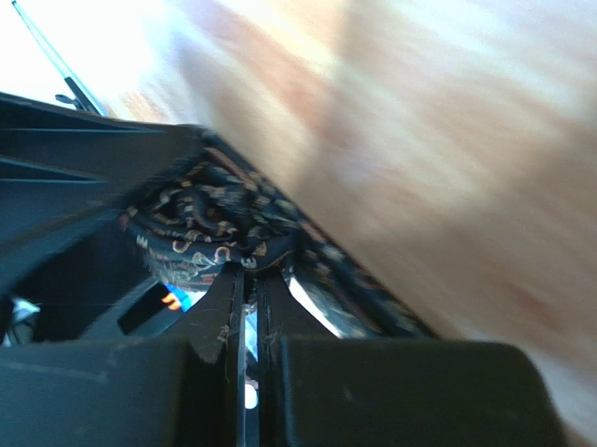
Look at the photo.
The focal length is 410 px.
Please report the distance between the lens and the spot at pixel (x=14, y=416). 1.1 inches
Please report the distance between the lens and the spot at pixel (x=330, y=73). 2.8 inches
Please report the distance between the lens and the spot at pixel (x=544, y=336). 2.7 inches
Please report the distance between the lens and the spot at pixel (x=142, y=171). 5.3 inches
Please report the distance between the lens and the spot at pixel (x=238, y=93). 4.3 inches
Please report the distance between the lens and the spot at pixel (x=114, y=173). 5.2 inches
